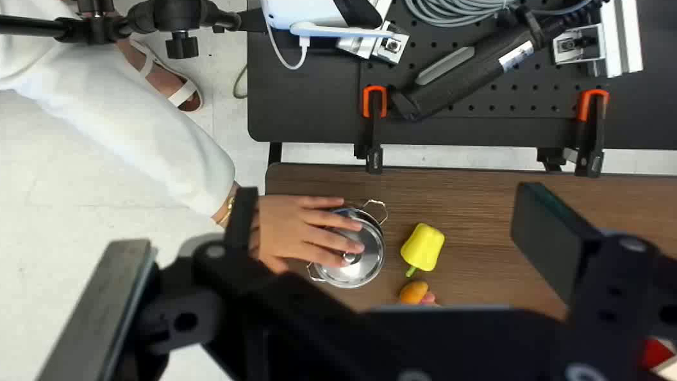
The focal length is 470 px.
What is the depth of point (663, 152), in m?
1.462
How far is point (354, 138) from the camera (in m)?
0.616
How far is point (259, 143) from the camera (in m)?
1.422
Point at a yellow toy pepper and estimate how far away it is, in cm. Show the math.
Pixel: (421, 248)
Opposite edges: (404, 243), (436, 261)
Size in the image = √((436 - 404)² + (261 - 243)²) = 37 px
Real size ≈ 4.8 cm
Distance from the camera = focal length × real size / size in the image = 470 × 4.8 / 37 = 61.0 cm
